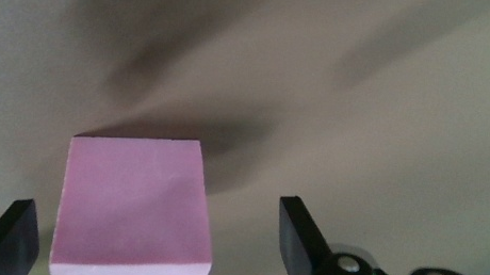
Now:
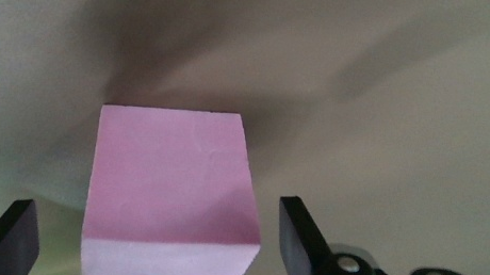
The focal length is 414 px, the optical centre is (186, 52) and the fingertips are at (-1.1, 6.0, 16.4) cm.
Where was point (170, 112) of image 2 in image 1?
[135, 141]
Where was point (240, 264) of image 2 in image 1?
out of view
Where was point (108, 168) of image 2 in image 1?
[75, 196]
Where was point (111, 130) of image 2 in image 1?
[79, 161]
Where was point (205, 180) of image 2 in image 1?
[163, 205]
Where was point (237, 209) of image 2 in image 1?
[191, 231]
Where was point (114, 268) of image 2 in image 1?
out of view
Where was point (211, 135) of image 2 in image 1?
[171, 162]
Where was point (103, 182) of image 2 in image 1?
[71, 211]
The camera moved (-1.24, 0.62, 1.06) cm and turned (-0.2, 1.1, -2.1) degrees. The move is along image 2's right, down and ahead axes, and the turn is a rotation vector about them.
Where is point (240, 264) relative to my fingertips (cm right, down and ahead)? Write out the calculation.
Same point in image 1: out of view, so can't triangulate
Depth ≈ 15.0 cm
Right of the camera = (x - centre x) · depth / focal length = (240 - 186) · 15.0 / 414 = 2.0 cm
Down from the camera = (y - centre y) · depth / focal length = (264 - 52) · 15.0 / 414 = 7.7 cm
Offset = (right, down, depth) - fingertips = (2.0, 7.7, 15.0) - (-1.1, 6.0, 16.4) = (3.1, 1.7, -1.4) cm
Would closing now pinch that exact spot? maybe
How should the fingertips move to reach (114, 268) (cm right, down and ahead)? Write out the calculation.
Same point in image 1: out of view, so can't triangulate
Depth ≈ 14.8 cm
Right of the camera = (x - centre x) · depth / focal length = (114 - 186) · 14.8 / 414 = -2.6 cm
Down from the camera = (y - centre y) · depth / focal length = (268 - 52) · 14.8 / 414 = 7.7 cm
Offset = (right, down, depth) - fingertips = (-2.6, 7.7, 14.8) - (-1.1, 6.0, 16.4) = (-1.5, 1.7, -1.6) cm
Would closing now pinch that exact spot? maybe
